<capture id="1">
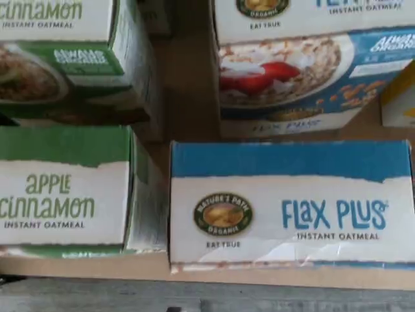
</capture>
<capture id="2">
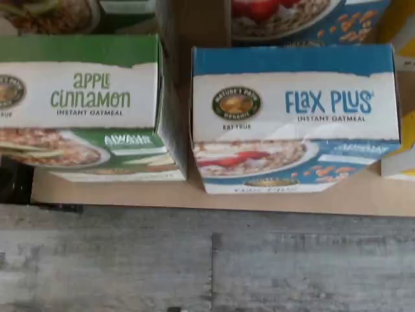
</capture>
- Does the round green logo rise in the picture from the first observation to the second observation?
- Yes
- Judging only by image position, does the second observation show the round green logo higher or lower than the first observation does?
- Higher
